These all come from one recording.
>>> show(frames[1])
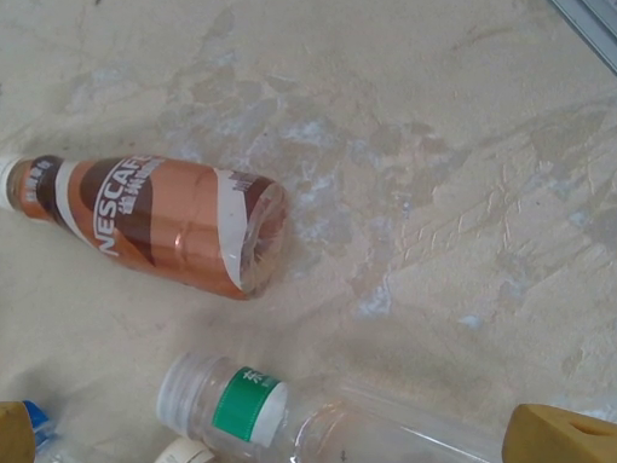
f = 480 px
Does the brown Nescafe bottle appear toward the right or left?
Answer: left
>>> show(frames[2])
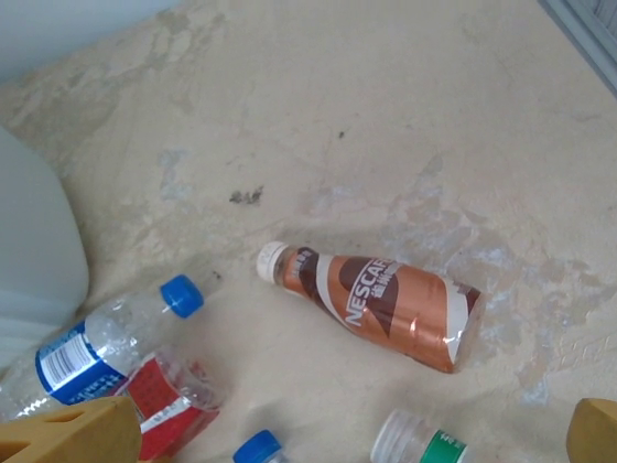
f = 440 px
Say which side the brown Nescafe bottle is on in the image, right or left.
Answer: right
